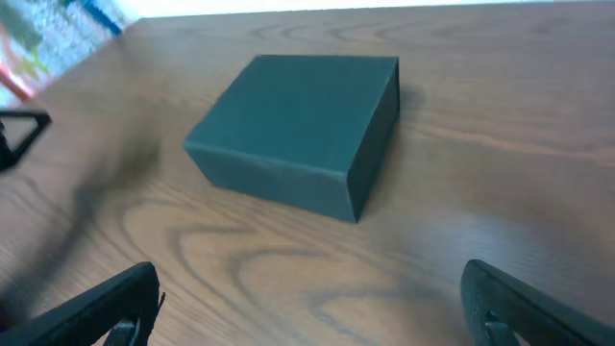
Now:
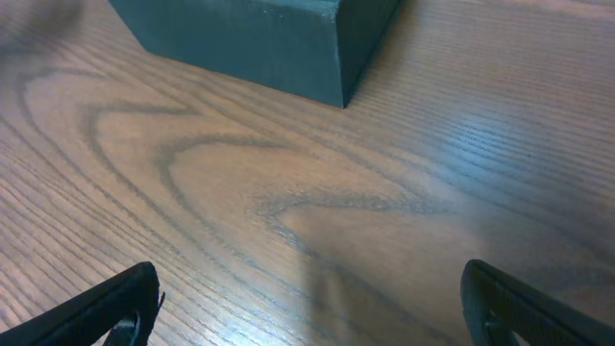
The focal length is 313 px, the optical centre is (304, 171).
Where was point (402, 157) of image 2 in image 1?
[399, 257]
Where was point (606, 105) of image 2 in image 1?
[530, 213]
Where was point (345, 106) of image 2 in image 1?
[357, 221]
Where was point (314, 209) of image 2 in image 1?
[343, 299]
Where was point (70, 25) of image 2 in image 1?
[152, 165]
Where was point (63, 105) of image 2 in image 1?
[154, 228]
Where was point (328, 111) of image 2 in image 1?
[345, 226]
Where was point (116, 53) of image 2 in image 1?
[188, 186]
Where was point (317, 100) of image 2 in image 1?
[337, 218]
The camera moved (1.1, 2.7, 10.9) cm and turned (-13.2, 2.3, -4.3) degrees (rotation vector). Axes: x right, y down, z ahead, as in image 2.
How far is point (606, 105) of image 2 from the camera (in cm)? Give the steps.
Match in image 1: (530, 213)
Lens distortion: small
Without the rotation = (530, 213) rotated by (13.2, -2.3, 4.3) degrees = (508, 156)
Disparity in x = 508 − 606 = -98 px
Pixels from centre = 508 − 304 = 204 px
Depth = (focal length × move right − pixels from centre × move ahead) / disparity = (313 × 1.1 − 204 × 10.9) / (-98) = (344.3 − 2223.6) / (-98) = -1879.3 / (-98) = 19.2 cm
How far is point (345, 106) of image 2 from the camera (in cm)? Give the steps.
Match in image 1: (357, 221)
Lens distortion: small
Without the rotation = (357, 221) rotated by (13.2, -2.3, 4.3) degrees = (342, 152)
Disparity in y = 152 − 106 = 46 px
Pixels from centre = 152 − 171 = -19 px
Depth = (focal length × move down − pixels from centre × move ahead) / disparity = (313 × 2.7 − (-19) × 10.9) / 46 = (845.1 − (-207.1)) / 46 = 1052.2 / 46 = 22.9 cm
